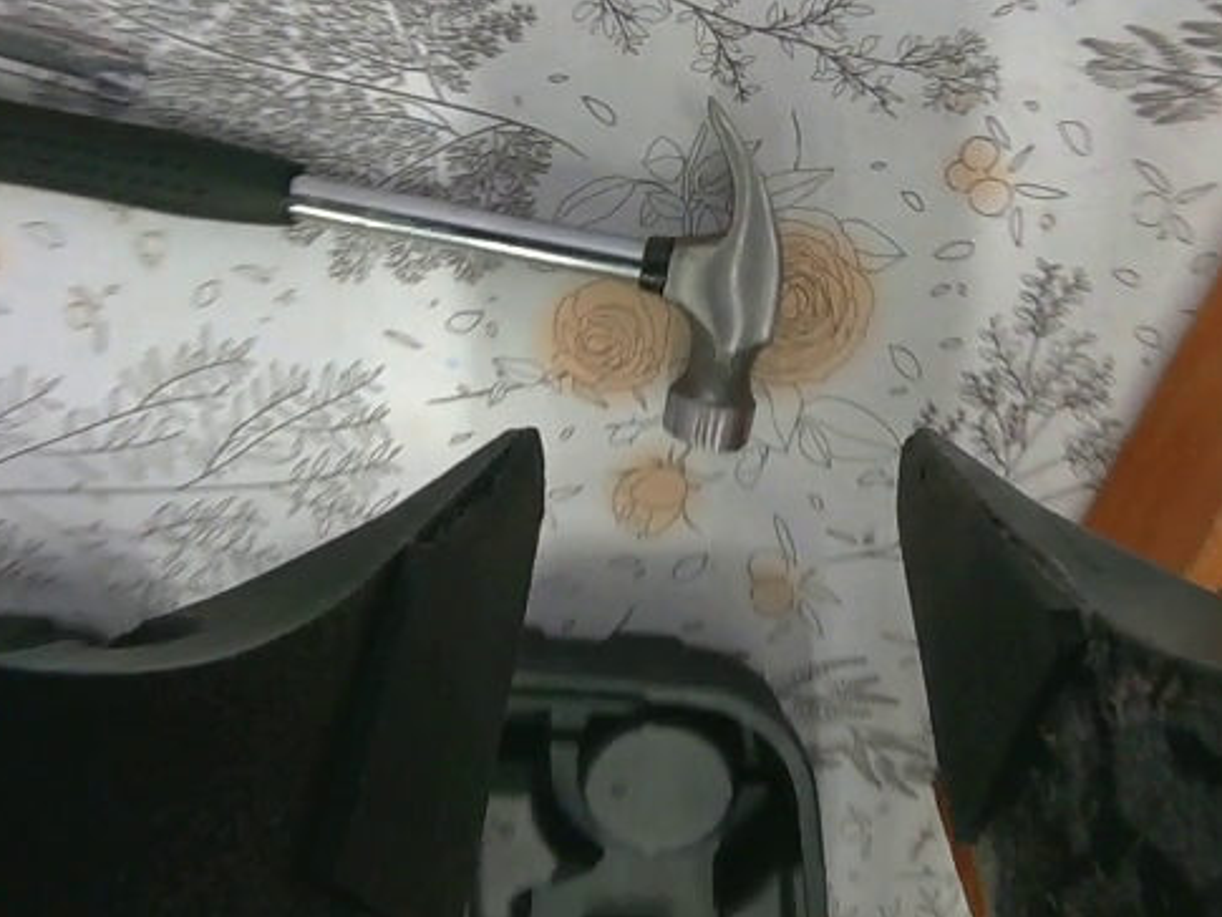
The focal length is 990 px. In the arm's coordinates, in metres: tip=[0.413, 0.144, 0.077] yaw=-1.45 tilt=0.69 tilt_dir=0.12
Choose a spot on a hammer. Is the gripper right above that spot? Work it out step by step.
Hammer: pixel (44, 134)
Where the gripper would land: (719, 364)
Offset right in the picture ≈ -0.142 m
Offset up in the picture ≈ 0.048 m
Picture right, in the arm's axes = (cos(yaw), sin(yaw)) = (cos(-1.45), sin(-1.45)) = (0.121, -0.993)
Picture up, in the arm's axes = (-sin(yaw), cos(yaw)) = (0.993, 0.121)
Move = offset right · picture right + offset up · picture up = -0.142 · (0.121, -0.993) + 0.048 · (0.993, 0.121) = (0.030, 0.147) m
New position = tip + move = (0.413, 0.144) + (0.030, 0.147) = (0.443, 0.291) m
Length of the move = √(0.030² + 0.147²) = 0.150 m
Lined up (within 0.02 m)? 0.150 ≥ 0.02, so no
